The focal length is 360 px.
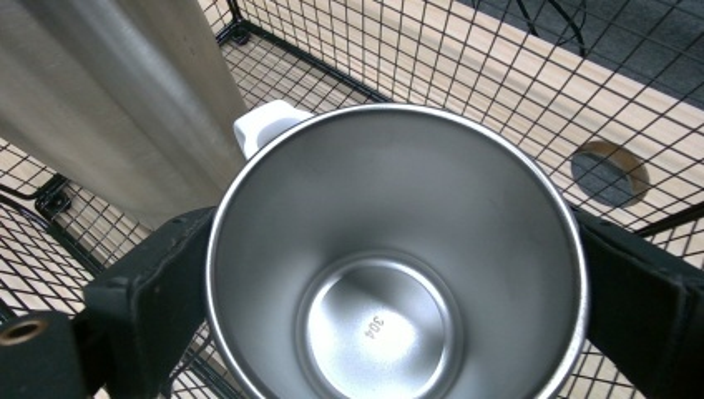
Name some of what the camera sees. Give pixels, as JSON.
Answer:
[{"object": "mug", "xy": [396, 266]}]

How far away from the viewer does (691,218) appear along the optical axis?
0.556 feet

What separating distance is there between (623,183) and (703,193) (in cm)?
4.6

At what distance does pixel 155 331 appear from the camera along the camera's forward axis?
0.062m

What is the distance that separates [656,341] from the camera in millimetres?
62

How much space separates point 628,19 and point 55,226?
151.2 cm

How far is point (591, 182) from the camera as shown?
0.783 ft

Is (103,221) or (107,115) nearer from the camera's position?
(107,115)

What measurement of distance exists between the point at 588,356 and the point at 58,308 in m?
0.308

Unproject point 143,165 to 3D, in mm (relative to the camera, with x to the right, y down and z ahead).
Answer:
(-80, -13, 139)

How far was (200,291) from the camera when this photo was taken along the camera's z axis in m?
0.077

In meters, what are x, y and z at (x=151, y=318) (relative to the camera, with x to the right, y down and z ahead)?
(-0.034, 0.020, 0.060)

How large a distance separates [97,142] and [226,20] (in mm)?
224

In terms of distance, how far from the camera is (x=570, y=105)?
10.26 inches

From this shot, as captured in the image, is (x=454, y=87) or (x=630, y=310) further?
(x=454, y=87)

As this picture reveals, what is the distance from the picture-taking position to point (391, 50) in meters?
0.287

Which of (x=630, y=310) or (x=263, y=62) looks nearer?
(x=630, y=310)

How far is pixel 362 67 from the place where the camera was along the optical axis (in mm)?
263
